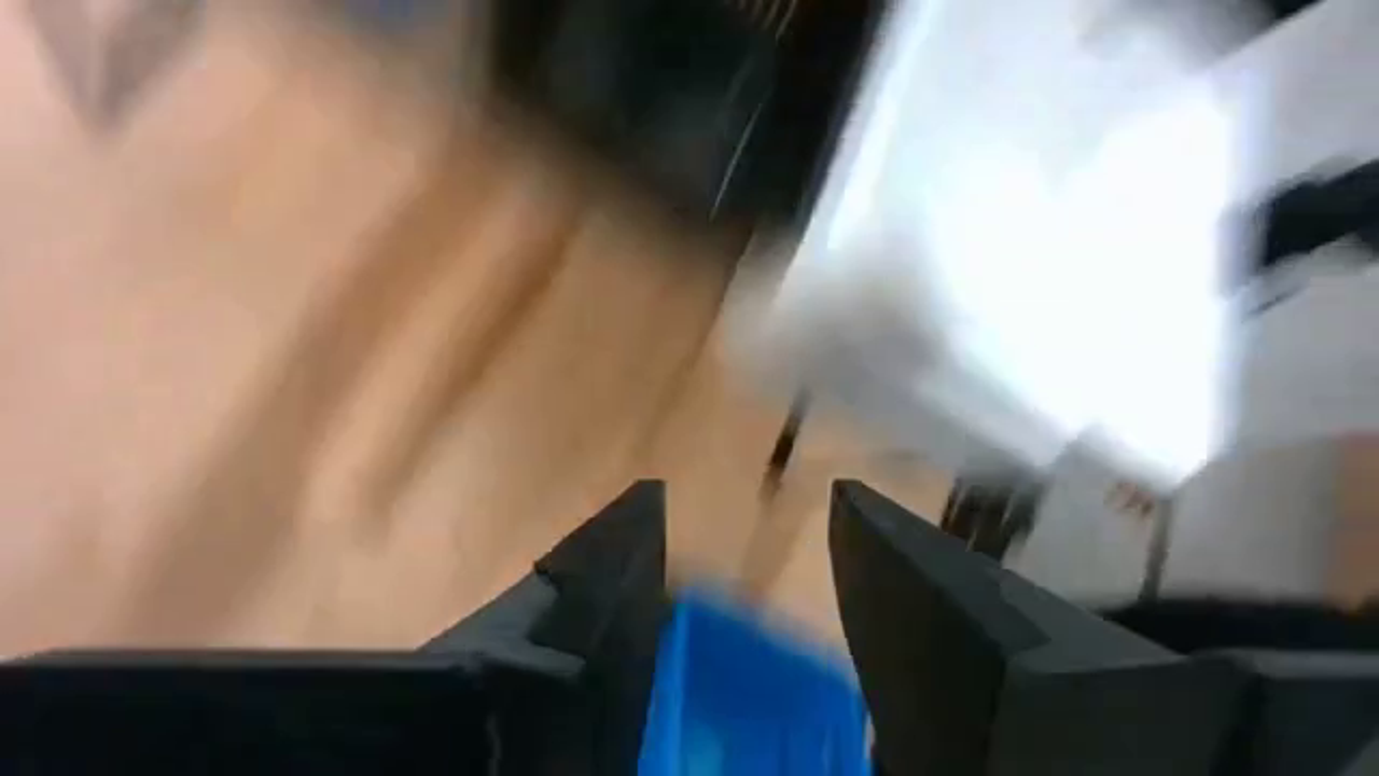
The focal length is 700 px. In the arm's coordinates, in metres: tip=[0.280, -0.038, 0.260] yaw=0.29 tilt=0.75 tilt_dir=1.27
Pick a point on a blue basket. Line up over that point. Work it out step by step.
Blue basket: at (759, 710)
Where the gripper would land: (462, 556)
Gap right in the picture ~ 0.165 m
Gap up in the picture ~ -0.084 m
Picture right, in the arm's axes = (cos(yaw), sin(yaw)) = (cos(0.29), sin(0.29)) = (0.958, 0.286)
Picture up, in the arm's axes = (-sin(yaw), cos(yaw)) = (-0.286, 0.958)
Move = gap right * picture right + gap up * picture up = 0.165 * (0.958, 0.286) + (-0.084) * (-0.286, 0.958) = (0.182, -0.033) m
Goal = tip + move = (0.280, -0.038) + (0.182, -0.033) = (0.462, -0.071) m
Distance to move = sqrt(0.182**2 + (-0.033)**2) = 0.185 m
Lined up before the move (within 0.02 m)? 0.185 >= 0.02, so no
